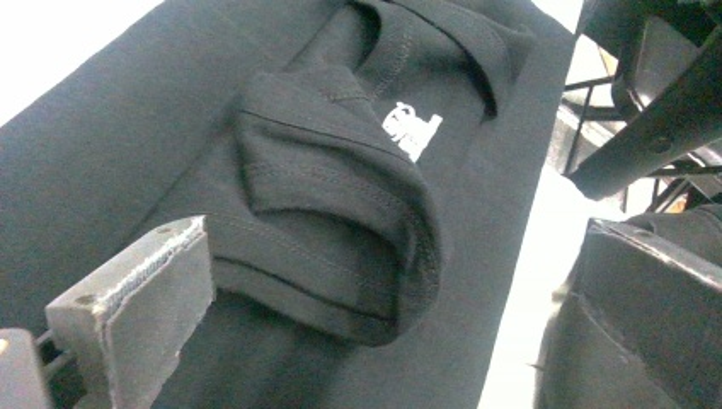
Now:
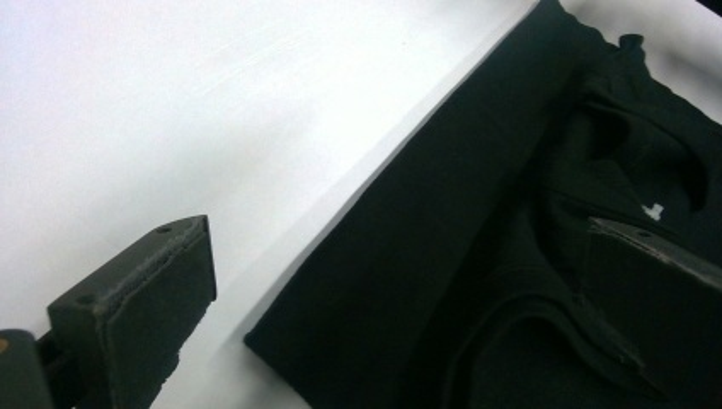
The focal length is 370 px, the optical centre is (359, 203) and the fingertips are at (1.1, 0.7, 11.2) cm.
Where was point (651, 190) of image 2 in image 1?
[432, 96]
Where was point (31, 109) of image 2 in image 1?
out of view
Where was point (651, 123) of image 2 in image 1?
[414, 14]
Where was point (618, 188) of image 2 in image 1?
[344, 101]
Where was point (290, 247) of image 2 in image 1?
out of view
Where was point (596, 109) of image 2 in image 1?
[359, 2]
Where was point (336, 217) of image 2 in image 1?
out of view
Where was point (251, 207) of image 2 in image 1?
out of view
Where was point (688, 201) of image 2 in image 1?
[482, 109]
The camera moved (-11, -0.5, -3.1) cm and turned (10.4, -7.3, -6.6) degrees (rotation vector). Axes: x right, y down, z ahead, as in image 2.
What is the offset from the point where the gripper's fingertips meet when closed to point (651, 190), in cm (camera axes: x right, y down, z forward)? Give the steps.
Same point in image 1: (432, 96)
Lens distortion: small
Corrected for the turn = (432, 96) rotated by (-10.4, 7.3, 6.6) degrees = (487, 175)
Shift in x = 487 - 651 = -164 px
Pixels from centre = 487 - 359 = 128 px
Depth = (focal length * move right - pixels from centre * move ahead) / shift = (370 * (-11) - 128 * (-3.1)) / (-164) = (-4070 - (-396.8)) / (-164) = -3673.2 / (-164) = 22.4 cm
Right of the camera ≈ 17.9 cm
Down from the camera ≈ -0.8 cm
From the fingertips = (right, down, depth) - fingertips = (17.9, -0.8, 22.4) - (1.1, 0.7, 11.2) = (16.8, -1.5, 11.2) cm
Between the fingers? no
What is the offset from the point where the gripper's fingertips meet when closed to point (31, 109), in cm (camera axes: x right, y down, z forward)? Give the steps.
Same point in image 1: out of view, so can't triangulate
Depth by eye ≈ 15.4 cm
Right of the camera = (x - centre x) * depth / focal length = (31 - 359) * 15.4 / 370 = -13.7 cm
Down from the camera = (y - centre y) * depth / focal length = (109 - 203) * 15.4 / 370 = -3.9 cm
From the fingertips = (right, down, depth) - fingertips = (-13.7, -3.9, 15.4) - (1.1, 0.7, 11.2) = (-14.8, -4.6, 4.2) cm
Between the fingers? no
